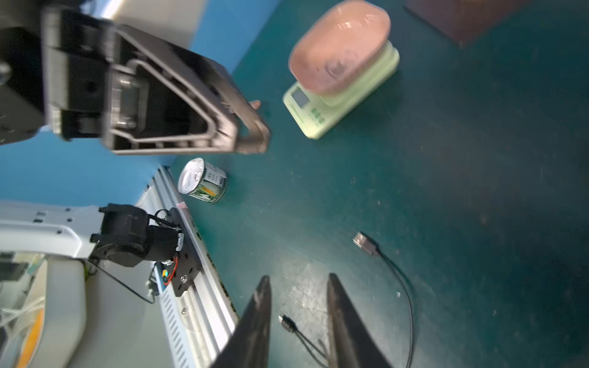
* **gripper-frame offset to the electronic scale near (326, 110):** 51mm to the right; 21mm up; 293mm forward
